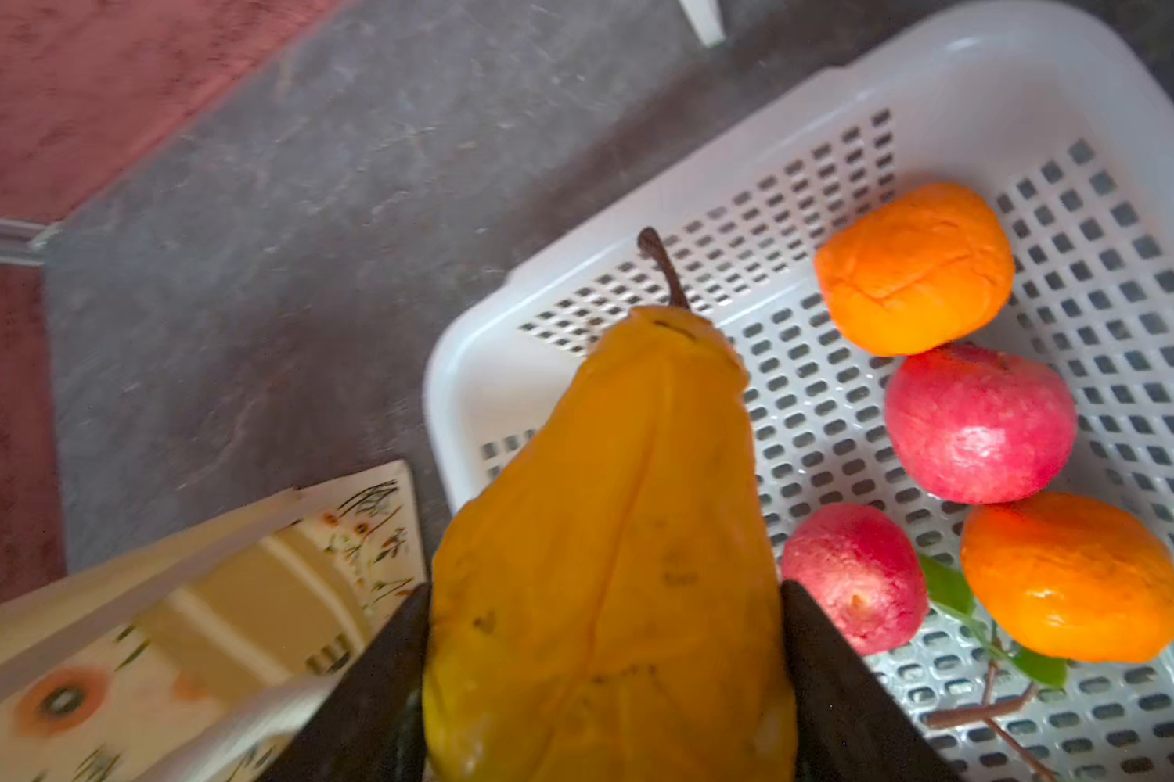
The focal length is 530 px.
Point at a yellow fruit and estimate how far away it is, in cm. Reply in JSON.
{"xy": [604, 668], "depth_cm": 7.3}
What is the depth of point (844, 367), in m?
0.26
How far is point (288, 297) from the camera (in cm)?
43.3
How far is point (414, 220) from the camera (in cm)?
38.2
